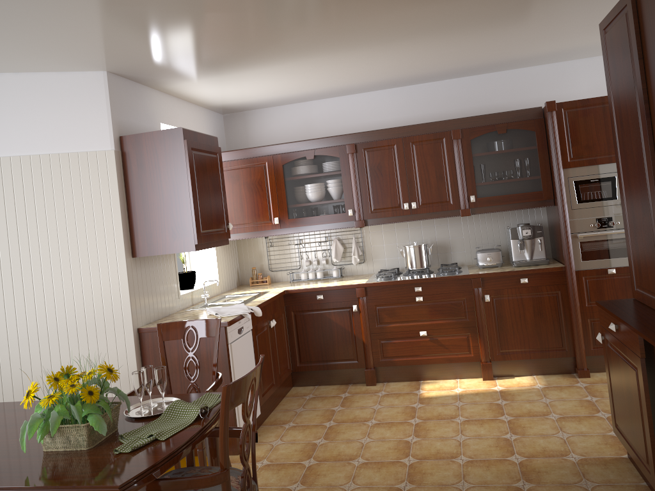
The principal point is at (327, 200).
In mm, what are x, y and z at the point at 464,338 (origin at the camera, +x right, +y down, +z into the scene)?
(1054, 1067, 4362)

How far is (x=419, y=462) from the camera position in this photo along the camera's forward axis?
3.06 meters

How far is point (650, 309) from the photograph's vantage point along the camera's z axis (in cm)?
258

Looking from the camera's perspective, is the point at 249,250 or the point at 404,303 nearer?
the point at 404,303

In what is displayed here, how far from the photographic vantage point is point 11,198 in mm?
3326

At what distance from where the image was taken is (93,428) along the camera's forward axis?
1753 millimetres

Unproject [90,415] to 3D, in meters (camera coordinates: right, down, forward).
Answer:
(-0.74, 0.67, 1.75)

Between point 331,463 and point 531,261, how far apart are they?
2.21 metres

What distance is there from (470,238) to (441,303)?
78cm

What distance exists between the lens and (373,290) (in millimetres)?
4510

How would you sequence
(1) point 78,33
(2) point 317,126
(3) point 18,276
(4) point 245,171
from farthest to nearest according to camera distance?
1. (2) point 317,126
2. (4) point 245,171
3. (3) point 18,276
4. (1) point 78,33

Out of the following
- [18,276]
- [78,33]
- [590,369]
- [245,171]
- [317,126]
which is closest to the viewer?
[78,33]

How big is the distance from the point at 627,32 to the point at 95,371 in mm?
2556

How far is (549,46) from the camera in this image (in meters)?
4.21

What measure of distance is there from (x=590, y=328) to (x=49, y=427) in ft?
12.2

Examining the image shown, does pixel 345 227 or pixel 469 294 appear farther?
pixel 345 227

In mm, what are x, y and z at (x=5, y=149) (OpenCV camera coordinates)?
(-1902, -298, 3339)

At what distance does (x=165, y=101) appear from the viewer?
4285 mm

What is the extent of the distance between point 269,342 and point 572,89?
10.6ft

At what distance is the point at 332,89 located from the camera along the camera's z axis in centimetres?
484

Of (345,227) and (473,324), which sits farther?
(345,227)

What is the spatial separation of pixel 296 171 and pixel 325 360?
158 cm

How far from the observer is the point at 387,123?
5066 mm
